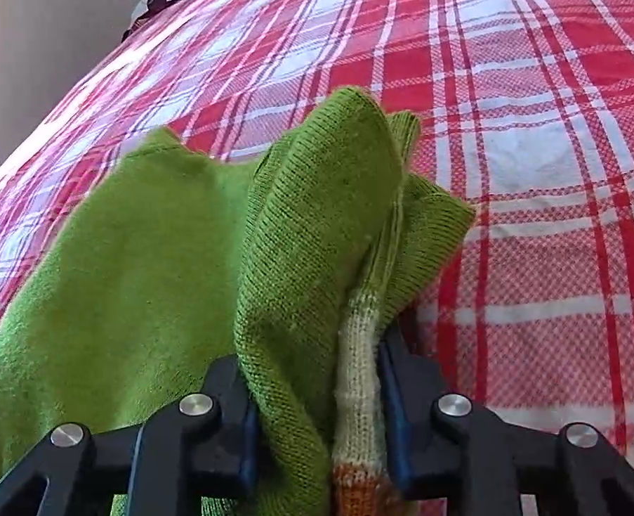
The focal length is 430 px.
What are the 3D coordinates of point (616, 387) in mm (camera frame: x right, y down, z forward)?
(91, 42, 105)

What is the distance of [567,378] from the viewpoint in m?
0.12

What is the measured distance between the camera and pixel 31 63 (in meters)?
1.52

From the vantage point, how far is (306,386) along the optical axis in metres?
0.09

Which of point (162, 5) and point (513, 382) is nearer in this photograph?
point (513, 382)

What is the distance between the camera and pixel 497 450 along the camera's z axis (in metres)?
0.06

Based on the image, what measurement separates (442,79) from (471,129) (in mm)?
58

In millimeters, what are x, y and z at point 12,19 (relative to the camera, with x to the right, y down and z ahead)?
(-1431, -1053, 1400)

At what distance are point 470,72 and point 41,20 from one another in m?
2.21

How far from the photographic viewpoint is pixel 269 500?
0.254ft

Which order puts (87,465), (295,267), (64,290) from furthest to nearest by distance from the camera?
(64,290) → (295,267) → (87,465)

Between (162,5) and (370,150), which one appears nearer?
(370,150)

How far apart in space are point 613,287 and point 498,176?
7.6 centimetres

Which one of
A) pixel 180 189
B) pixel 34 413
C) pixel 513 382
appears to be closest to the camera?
pixel 513 382

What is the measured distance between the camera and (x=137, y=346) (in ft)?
0.52

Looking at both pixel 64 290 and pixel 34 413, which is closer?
pixel 34 413

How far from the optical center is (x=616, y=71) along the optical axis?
0.18m

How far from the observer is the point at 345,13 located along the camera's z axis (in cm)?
38.9

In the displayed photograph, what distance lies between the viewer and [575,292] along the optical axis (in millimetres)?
130

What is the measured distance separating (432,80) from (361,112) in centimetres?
16.9

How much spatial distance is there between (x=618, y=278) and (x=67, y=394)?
21.4cm

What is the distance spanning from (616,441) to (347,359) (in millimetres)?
86

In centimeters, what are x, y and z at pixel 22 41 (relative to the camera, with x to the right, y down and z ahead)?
(-137.9, -95.5, 146.5)
